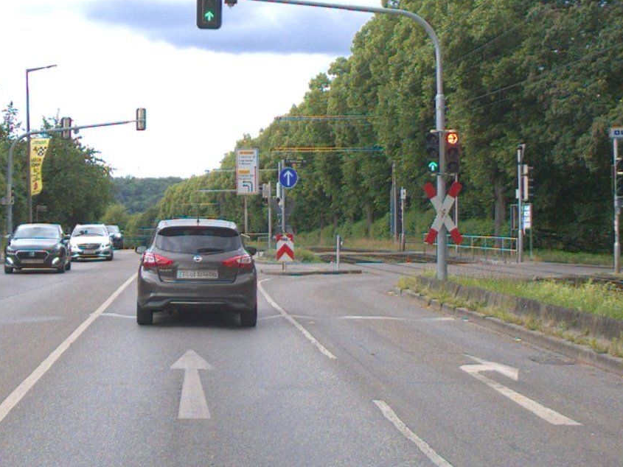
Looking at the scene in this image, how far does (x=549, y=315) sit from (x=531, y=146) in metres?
36.0

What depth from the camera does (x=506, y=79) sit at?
167ft

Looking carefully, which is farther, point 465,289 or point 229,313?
point 465,289

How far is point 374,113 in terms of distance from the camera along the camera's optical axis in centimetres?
7031

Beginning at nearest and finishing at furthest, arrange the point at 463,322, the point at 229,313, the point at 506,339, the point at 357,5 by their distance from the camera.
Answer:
the point at 506,339 < the point at 229,313 < the point at 463,322 < the point at 357,5

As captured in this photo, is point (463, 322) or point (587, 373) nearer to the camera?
point (587, 373)

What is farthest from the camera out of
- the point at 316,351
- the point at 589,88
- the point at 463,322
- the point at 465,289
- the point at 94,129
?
the point at 94,129

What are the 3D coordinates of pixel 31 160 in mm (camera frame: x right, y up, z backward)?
(-17887, 4420, -74956)

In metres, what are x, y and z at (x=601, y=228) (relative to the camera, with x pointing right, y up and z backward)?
(12.47, 0.22, -52.55)

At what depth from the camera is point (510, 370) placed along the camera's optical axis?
12612 millimetres

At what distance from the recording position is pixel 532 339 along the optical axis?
16.2m

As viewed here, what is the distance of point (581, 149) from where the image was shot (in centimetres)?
4847

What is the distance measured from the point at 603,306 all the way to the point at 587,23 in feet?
115

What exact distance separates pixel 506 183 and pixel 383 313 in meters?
35.2

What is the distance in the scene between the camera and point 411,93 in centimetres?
6262

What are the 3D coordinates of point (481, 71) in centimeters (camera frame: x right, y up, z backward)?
(725, 660, -5147)

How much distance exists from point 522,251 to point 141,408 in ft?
124

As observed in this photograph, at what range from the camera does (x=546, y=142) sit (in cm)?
5196

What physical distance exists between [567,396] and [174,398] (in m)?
3.51

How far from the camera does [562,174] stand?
5263 cm

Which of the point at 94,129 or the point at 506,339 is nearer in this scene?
the point at 506,339

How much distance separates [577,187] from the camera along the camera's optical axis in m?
53.8

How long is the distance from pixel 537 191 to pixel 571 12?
809cm
